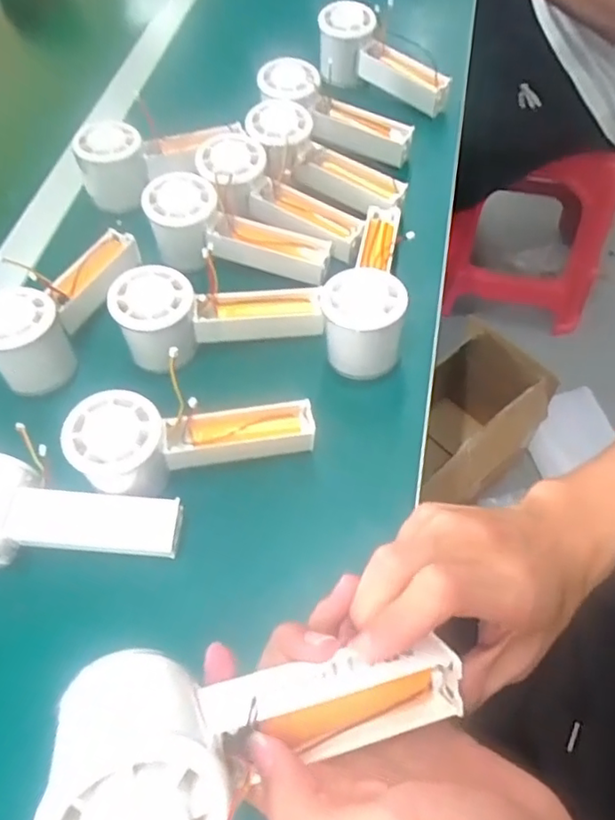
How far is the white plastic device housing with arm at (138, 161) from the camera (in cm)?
53.3
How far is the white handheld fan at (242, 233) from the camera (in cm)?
47.1
